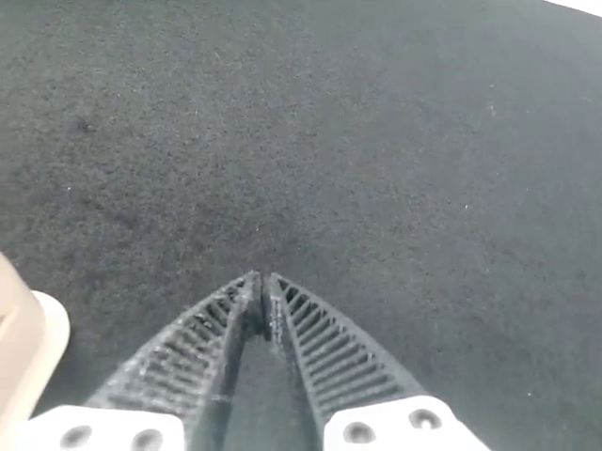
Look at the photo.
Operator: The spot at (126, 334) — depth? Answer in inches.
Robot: ~6.5 inches.
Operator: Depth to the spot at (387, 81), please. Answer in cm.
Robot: ~25.0 centimetres.
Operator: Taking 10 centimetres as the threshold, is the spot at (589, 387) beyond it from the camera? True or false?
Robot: True.
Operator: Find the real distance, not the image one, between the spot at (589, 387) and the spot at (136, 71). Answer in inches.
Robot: ~10.3 inches.
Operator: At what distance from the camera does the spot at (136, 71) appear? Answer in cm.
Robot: ~23.2 centimetres.
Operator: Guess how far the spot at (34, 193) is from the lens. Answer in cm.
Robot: ~18.9 centimetres.
